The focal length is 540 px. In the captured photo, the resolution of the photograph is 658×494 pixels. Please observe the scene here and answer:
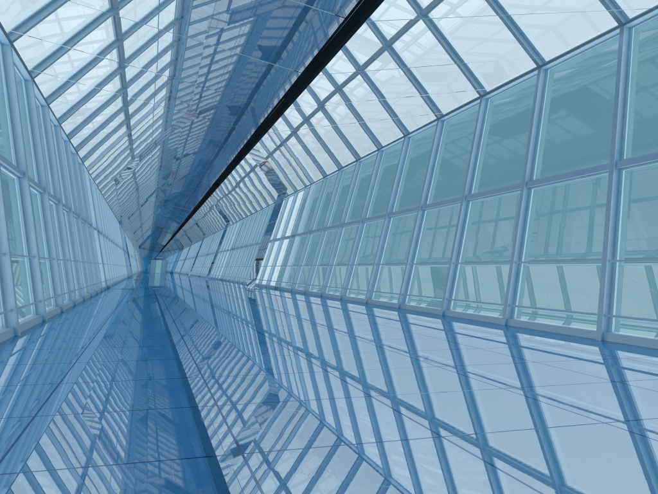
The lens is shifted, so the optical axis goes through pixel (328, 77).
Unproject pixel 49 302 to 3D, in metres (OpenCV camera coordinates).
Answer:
(-8.48, 6.84, 16.53)

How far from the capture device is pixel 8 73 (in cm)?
935

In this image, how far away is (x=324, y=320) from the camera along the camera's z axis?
353 inches

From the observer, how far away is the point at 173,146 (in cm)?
1463

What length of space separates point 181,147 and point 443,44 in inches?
354

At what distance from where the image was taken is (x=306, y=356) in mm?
5231

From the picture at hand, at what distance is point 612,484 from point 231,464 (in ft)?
5.07

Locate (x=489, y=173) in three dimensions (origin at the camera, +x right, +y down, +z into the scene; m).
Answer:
(12.24, 7.38, 41.55)

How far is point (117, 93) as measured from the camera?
11.1 metres

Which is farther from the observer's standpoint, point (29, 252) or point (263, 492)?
point (29, 252)

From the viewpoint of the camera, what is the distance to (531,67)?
10.2 metres

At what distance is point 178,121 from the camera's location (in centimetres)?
1210

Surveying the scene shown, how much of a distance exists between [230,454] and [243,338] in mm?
4442

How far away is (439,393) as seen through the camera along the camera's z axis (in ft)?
12.2

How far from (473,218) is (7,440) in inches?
1522

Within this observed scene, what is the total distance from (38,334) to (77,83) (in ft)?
17.8

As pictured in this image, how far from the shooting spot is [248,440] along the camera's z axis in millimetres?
2655

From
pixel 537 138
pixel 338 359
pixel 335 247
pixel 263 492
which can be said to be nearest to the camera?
pixel 263 492

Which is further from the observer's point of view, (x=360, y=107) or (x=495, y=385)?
(x=360, y=107)

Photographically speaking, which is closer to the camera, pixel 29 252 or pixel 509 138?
pixel 29 252

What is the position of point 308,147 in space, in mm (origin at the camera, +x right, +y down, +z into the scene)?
(-545, 1893, 14657)

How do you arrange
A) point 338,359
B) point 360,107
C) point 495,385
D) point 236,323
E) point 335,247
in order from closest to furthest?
point 495,385 < point 338,359 < point 236,323 < point 360,107 < point 335,247

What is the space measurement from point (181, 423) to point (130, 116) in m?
10.3
